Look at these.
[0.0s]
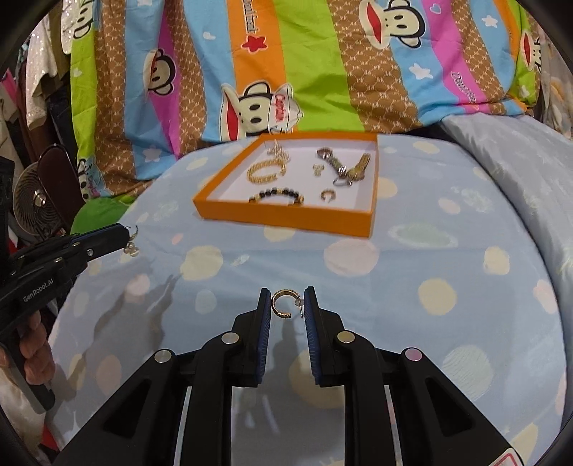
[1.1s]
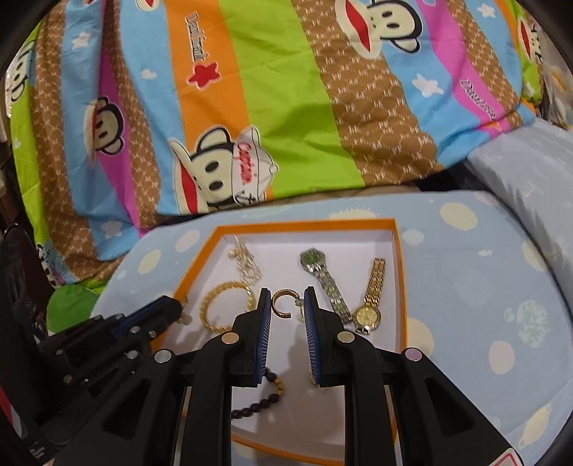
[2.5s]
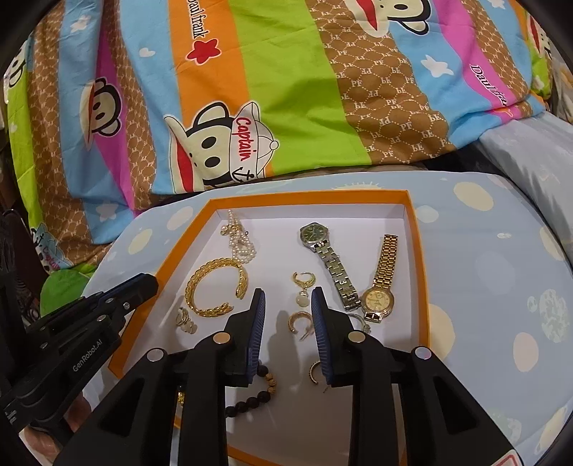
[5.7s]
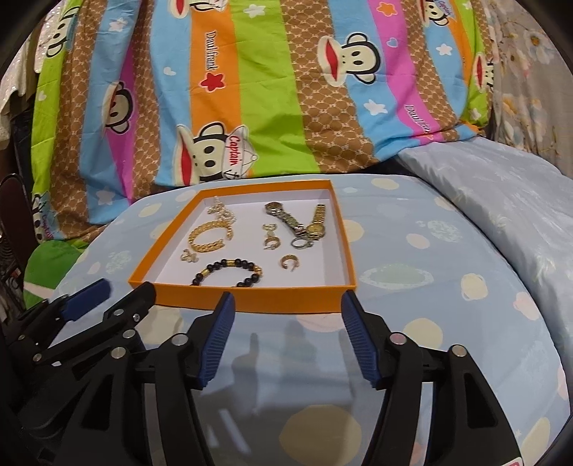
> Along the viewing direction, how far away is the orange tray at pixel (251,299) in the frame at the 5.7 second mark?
16.7 cm
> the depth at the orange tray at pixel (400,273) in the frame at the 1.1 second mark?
15.7 cm
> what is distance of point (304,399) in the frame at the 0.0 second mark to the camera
11.8 cm
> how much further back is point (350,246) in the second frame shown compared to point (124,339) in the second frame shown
12.6 cm
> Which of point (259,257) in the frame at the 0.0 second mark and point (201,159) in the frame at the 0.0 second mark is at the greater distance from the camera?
point (201,159) in the frame at the 0.0 second mark
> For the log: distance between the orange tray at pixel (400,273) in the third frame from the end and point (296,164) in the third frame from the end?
27.9 cm
